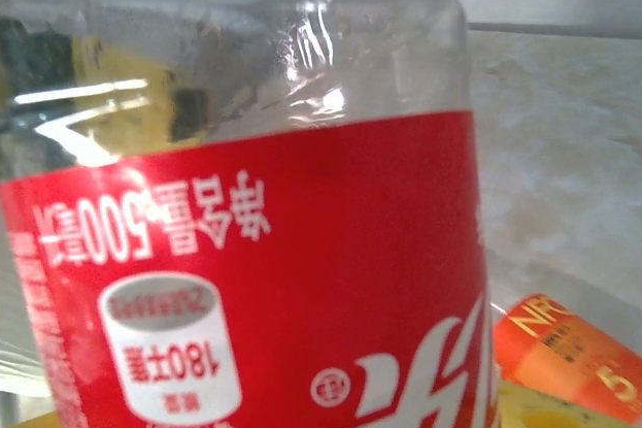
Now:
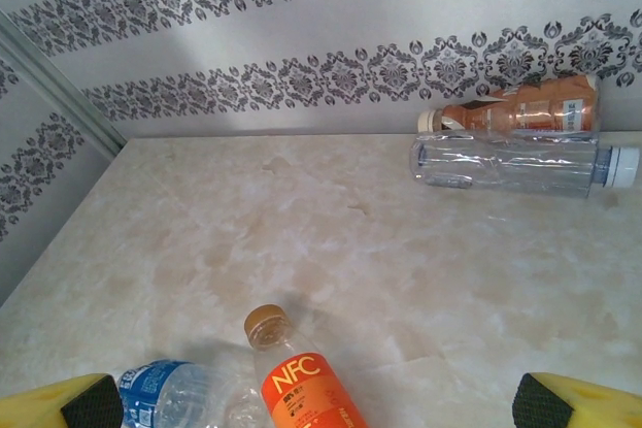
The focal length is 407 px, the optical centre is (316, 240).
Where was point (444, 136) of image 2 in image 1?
out of view
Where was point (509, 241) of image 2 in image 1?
out of view
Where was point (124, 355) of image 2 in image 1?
hidden
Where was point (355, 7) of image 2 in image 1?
out of view
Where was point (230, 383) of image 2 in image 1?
hidden
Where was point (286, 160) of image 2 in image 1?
[521, 66]
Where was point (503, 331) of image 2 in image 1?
out of view
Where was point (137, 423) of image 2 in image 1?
hidden
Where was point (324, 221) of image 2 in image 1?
[566, 151]
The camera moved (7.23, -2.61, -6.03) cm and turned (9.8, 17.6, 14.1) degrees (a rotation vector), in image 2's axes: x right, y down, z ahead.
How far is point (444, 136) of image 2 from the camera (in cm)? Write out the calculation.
In image 1: out of view, so can't triangulate
Depth ~ 40.6 cm
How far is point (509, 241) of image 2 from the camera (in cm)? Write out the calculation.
In image 1: out of view, so can't triangulate
Depth ~ 35.6 cm
